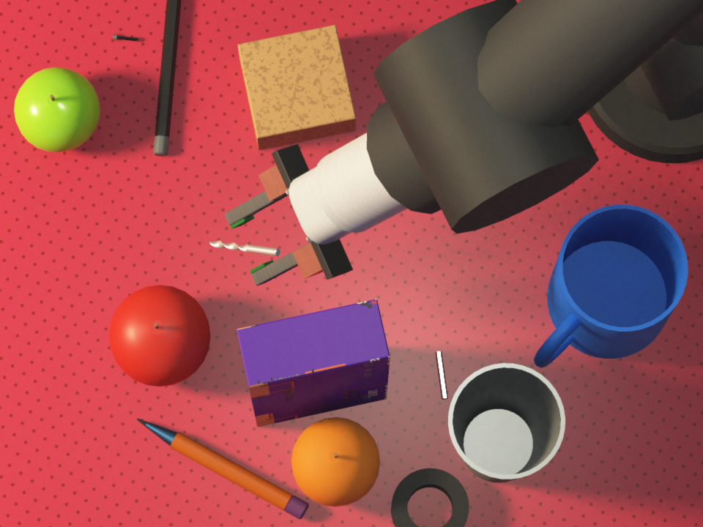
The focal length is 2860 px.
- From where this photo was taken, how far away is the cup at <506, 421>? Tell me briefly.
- From the lens, the cup at <506, 421> is about 2.03 metres away.
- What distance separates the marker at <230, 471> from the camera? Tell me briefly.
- The marker at <230, 471> has a depth from the camera of 2.01 metres.
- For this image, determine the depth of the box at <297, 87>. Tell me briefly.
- The range from the camera to the box at <297, 87> is 2.04 metres.
